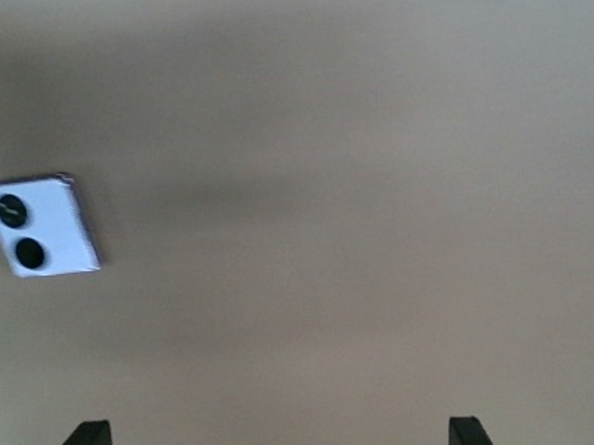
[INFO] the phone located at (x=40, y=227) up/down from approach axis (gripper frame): 0.018m up
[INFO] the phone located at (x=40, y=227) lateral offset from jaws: 0.216m left
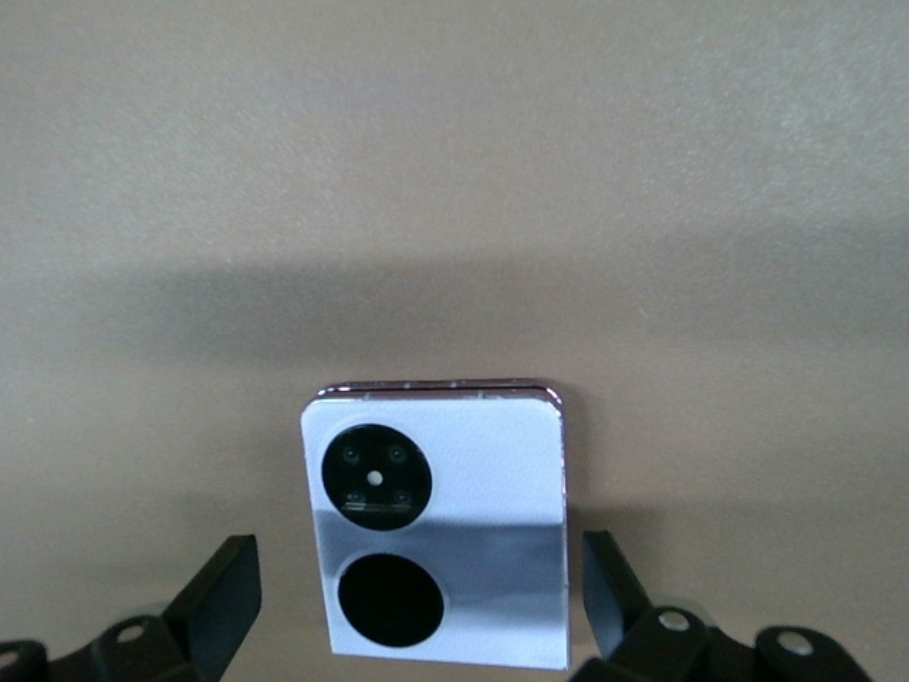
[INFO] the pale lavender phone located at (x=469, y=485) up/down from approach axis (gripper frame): 0.024m up
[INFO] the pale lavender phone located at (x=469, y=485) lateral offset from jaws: 0.014m right
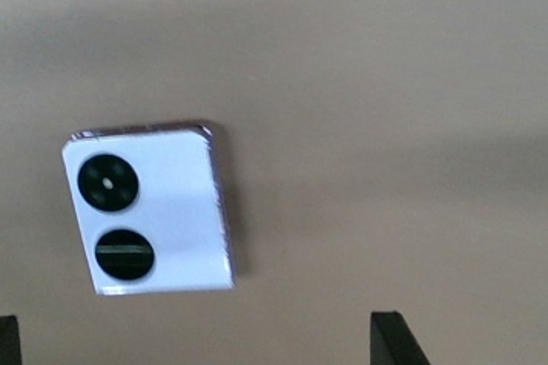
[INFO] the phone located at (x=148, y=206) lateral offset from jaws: 0.030m left
